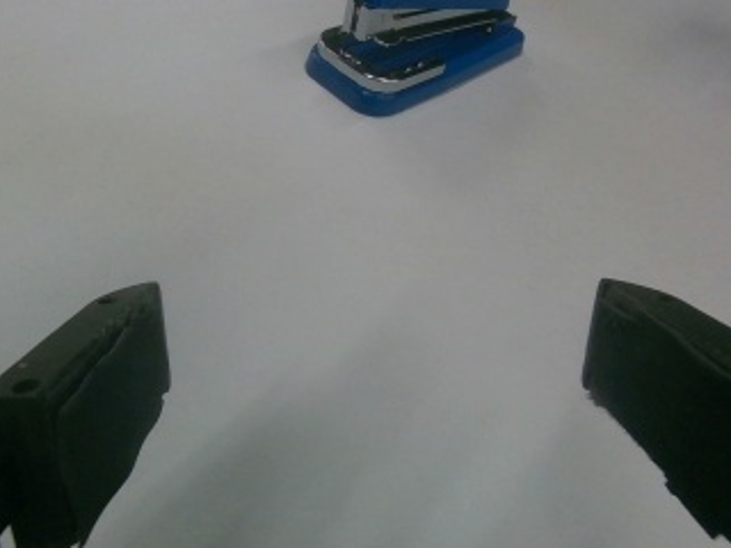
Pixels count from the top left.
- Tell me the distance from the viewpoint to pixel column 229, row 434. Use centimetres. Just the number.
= 13.3
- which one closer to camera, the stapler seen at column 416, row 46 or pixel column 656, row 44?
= stapler seen at column 416, row 46
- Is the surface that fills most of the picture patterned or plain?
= It is plain white, with only some soft, blurry shadows across it.
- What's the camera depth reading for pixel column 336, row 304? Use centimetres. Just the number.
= 16.7
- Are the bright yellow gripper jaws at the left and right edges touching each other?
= The jaws are black or very dark rather than yellow, and they are wide apart, not touching.
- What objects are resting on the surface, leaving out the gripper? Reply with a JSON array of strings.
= ["blue stapler"]
